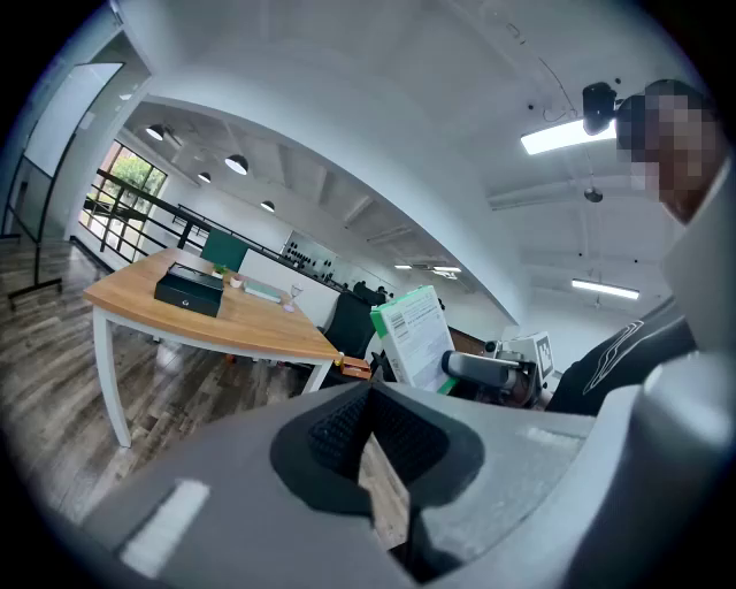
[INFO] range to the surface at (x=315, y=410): 0.07 m
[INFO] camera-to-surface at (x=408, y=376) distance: 0.14 m
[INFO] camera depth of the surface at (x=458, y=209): 2.22 m
